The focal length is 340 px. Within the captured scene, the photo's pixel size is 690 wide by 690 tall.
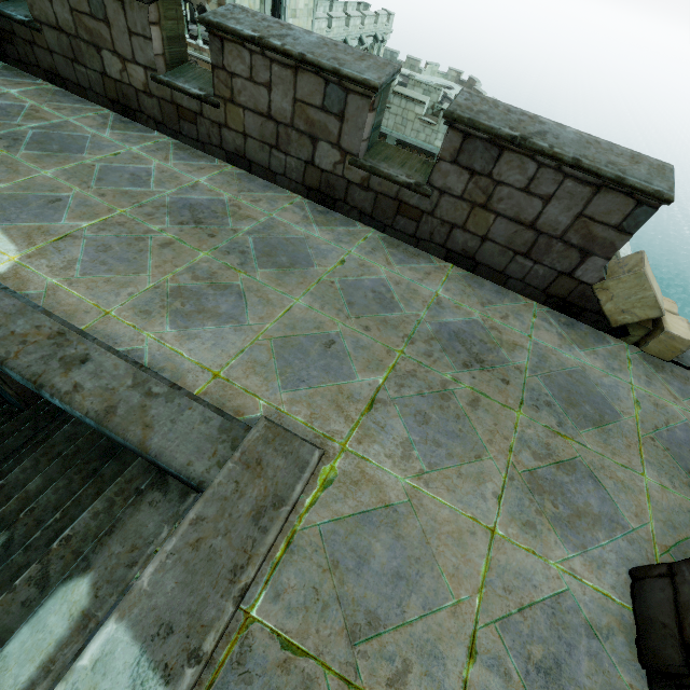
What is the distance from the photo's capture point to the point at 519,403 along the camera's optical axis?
3426 millimetres

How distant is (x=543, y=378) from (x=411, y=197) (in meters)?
2.70

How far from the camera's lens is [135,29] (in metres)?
4.57

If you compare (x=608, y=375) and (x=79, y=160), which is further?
(x=79, y=160)

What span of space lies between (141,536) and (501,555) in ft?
8.06

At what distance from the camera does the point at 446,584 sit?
2.30 meters

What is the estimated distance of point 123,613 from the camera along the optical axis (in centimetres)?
182

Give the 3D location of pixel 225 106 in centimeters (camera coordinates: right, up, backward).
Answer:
(-163, 327, -473)

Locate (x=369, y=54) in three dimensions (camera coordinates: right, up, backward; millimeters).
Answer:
(289, 3464, -4113)

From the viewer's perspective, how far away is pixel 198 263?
3.77 meters

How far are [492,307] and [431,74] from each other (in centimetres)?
6310

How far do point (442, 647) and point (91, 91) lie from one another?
8.29 m

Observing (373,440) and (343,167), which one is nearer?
(373,440)

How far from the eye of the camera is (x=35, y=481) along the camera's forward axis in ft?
9.99

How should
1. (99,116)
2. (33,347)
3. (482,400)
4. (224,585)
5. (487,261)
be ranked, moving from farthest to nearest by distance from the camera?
(99,116) > (487,261) > (482,400) > (33,347) > (224,585)

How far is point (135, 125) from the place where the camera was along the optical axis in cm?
548

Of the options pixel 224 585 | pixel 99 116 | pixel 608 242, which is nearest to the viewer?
pixel 224 585

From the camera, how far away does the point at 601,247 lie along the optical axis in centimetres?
388

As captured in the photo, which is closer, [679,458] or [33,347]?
[33,347]

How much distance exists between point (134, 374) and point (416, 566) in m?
2.51

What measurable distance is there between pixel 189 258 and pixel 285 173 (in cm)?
211

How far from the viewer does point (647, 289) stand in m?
3.91

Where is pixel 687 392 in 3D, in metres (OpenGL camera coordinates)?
(4.02, -0.56, -4.05)
